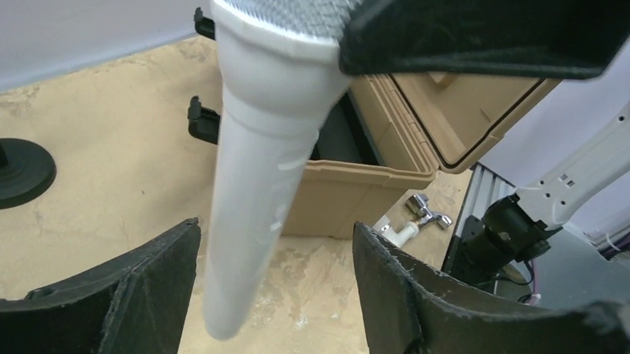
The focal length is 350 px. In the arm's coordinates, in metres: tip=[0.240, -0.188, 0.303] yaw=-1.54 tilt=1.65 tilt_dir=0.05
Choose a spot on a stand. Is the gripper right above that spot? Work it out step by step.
Stand: pixel (2, 169)
Spot straight below the gripper: (276, 228)
Error right in the image ≈ -0.291 m
Error up in the image ≈ 0.218 m
Image right, in the arm's axes = (cos(yaw), sin(yaw)) = (cos(-1.54), sin(-1.54)) = (0.031, -1.000)
Image up, in the arm's axes = (-sin(yaw), cos(yaw)) = (1.000, 0.031)
Move = error right × image right + error up × image up = -0.291 × (0.031, -1.000) + 0.218 × (1.000, 0.031) = (0.209, 0.298) m
New position = tip + move = (0.240, -0.188) + (0.209, 0.298) = (0.449, 0.110) m
Length of the move = √(0.209² + 0.298²) = 0.364 m
Lined up (within 0.02 m)? 0.364 ≥ 0.02, so no
